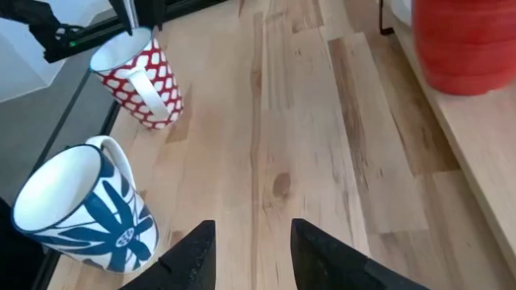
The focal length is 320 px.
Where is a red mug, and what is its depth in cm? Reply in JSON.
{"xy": [130, 65], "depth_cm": 34.2}
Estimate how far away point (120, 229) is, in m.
0.26
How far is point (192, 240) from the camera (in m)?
0.09
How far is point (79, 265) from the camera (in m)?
0.33
